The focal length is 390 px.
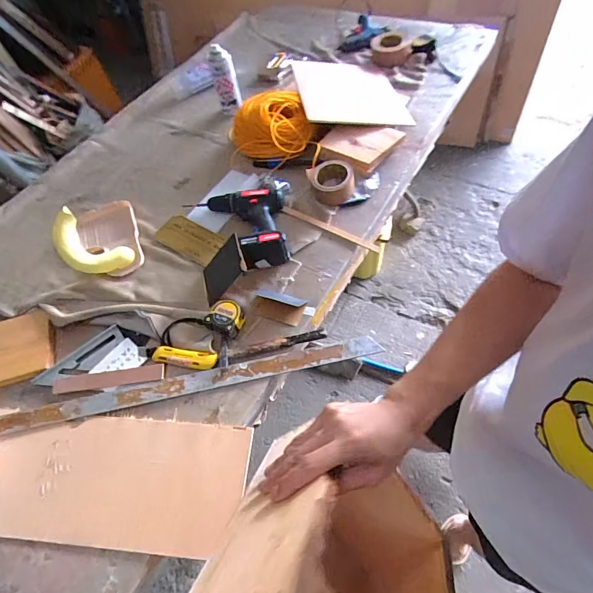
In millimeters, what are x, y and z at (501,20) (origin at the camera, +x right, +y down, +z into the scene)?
(1024, -1375, 1934)

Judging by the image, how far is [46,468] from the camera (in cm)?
69.1

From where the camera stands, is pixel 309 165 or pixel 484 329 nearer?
pixel 484 329

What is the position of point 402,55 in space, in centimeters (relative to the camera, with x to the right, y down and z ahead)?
(33.5, -76.0, 123.1)

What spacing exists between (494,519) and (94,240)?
3.198ft

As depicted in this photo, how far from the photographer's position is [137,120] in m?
1.257

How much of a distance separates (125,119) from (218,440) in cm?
108.2

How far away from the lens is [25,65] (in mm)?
2101

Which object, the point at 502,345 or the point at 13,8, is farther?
the point at 13,8

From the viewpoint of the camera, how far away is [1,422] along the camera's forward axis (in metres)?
0.734

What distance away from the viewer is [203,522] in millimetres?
601

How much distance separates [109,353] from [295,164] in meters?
0.624

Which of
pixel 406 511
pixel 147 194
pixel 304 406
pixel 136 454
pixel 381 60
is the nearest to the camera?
pixel 406 511

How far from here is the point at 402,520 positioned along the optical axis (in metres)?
0.454

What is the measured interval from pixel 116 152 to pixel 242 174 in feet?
1.466

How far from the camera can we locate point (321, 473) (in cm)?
34.0

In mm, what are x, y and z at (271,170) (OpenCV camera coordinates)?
(-62, -322, 1002)

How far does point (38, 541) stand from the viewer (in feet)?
2.064

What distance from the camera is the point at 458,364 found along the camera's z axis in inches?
15.98

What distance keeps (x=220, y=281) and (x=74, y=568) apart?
53.3 cm

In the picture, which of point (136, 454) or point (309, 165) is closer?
point (136, 454)

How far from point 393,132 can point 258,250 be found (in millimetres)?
485

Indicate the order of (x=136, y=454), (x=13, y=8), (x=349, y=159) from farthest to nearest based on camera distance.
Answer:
(x=13, y=8)
(x=349, y=159)
(x=136, y=454)
